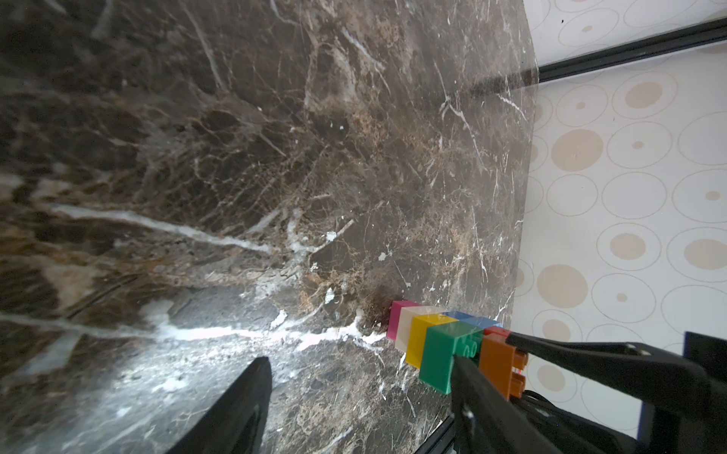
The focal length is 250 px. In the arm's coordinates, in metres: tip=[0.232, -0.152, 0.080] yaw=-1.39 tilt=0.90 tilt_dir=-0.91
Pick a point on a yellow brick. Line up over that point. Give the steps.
Yellow brick: pixel (428, 320)
Spot straight below the gripper: (264, 314)
Offset right in the image ≈ 0.097 m
Offset up in the image ≈ -0.021 m
Image right, in the arm's axes = (cos(yaw), sin(yaw)) = (cos(-1.39), sin(-1.39)) = (0.180, -0.984)
Image up, in the arm's axes = (-sin(yaw), cos(yaw)) = (0.984, 0.180)
Move = offset right × image right + offset up × image up = 0.097 × (0.180, -0.984) + (-0.021) × (0.984, 0.180) = (-0.003, -0.099) m
Target = tip + move = (0.232, -0.152) + (-0.003, -0.099) = (0.229, -0.251) m
Length of the move = √((-0.003)² + (-0.099)²) = 0.099 m
Lined up to begin with (within 0.02 m)? 0.099 ≥ 0.02, so no
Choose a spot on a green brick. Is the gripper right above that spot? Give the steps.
Green brick: pixel (455, 338)
Spot straight below the gripper: (264, 314)
Offset right in the image ≈ 0.087 m
Offset up in the image ≈ -0.021 m
Image right, in the arm's axes = (cos(yaw), sin(yaw)) = (cos(-1.39), sin(-1.39)) = (0.180, -0.984)
Image up, in the arm's axes = (-sin(yaw), cos(yaw)) = (0.984, 0.180)
Move = offset right × image right + offset up × image up = 0.087 × (0.180, -0.984) + (-0.021) × (0.984, 0.180) = (-0.005, -0.089) m
Target = tip + move = (0.232, -0.152) + (-0.005, -0.089) = (0.227, -0.241) m
Length of the move = √((-0.005)² + (-0.089)²) = 0.089 m
Lined up (within 0.02 m)? 0.089 ≥ 0.02, so no
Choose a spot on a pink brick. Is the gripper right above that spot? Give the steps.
Pink brick: pixel (395, 317)
Spot straight below the gripper: (264, 314)
Offset right in the image ≈ 0.114 m
Offset up in the image ≈ -0.035 m
Image right, in the arm's axes = (cos(yaw), sin(yaw)) = (cos(-1.39), sin(-1.39)) = (0.180, -0.984)
Image up, in the arm's axes = (-sin(yaw), cos(yaw)) = (0.984, 0.180)
Move = offset right × image right + offset up × image up = 0.114 × (0.180, -0.984) + (-0.035) × (0.984, 0.180) = (-0.014, -0.118) m
Target = tip + move = (0.232, -0.152) + (-0.014, -0.118) = (0.218, -0.270) m
Length of the move = √((-0.014)² + (-0.118)²) = 0.119 m
Lined up (within 0.02 m)? 0.119 ≥ 0.02, so no
